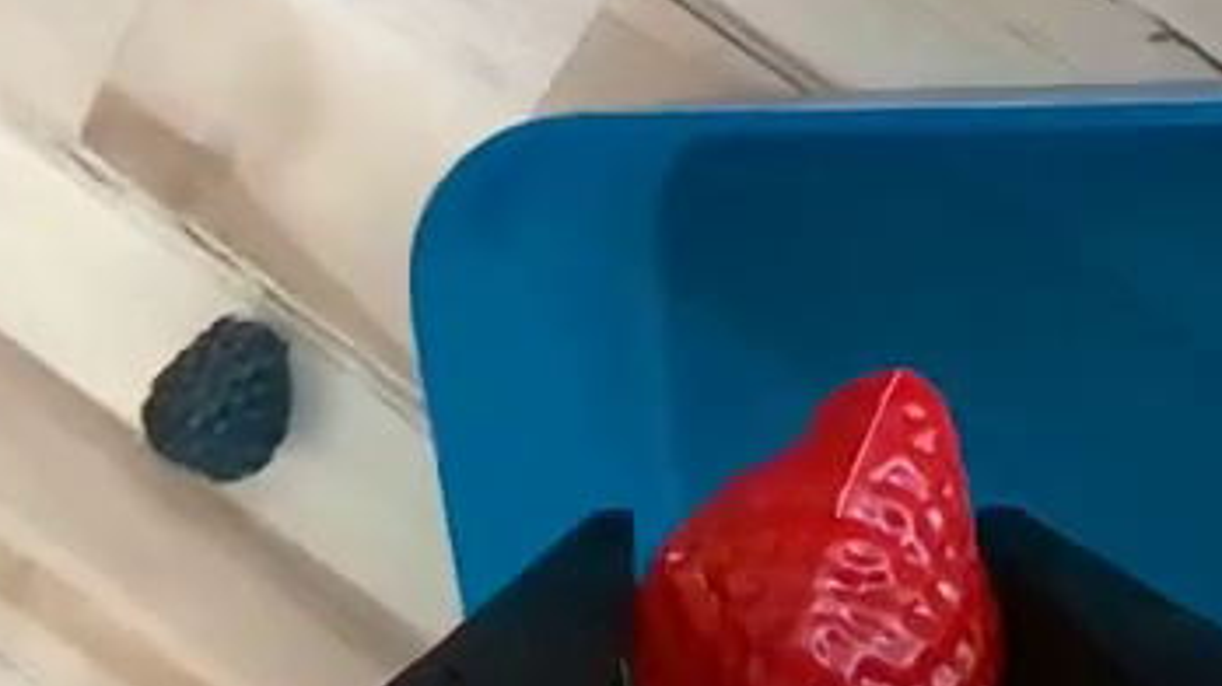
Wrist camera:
**Question:** width of the blackberry? Answer in cm. Tell me briefly.
**Answer:** Roughly 2.8 centimeters.

**Question:** How far does the strawberry lie from the point of view of this shot? Answer in cm. Tell me briefly.
**Answer:** I'd say 8.6 centimeters.

